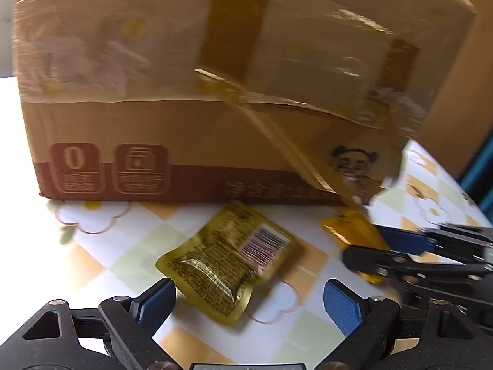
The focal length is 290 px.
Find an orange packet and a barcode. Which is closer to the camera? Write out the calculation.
Orange packet: pixel (355, 230), depth ≈ 22.4 cm
Barcode: pixel (264, 249), depth ≈ 19.9 cm
Compare the depths: 19.9 < 22.4
Closer: barcode
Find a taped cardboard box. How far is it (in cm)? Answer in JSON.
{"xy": [214, 80], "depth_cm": 14.5}
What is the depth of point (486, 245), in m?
0.171
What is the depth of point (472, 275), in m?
0.137
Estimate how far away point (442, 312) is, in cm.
8.0
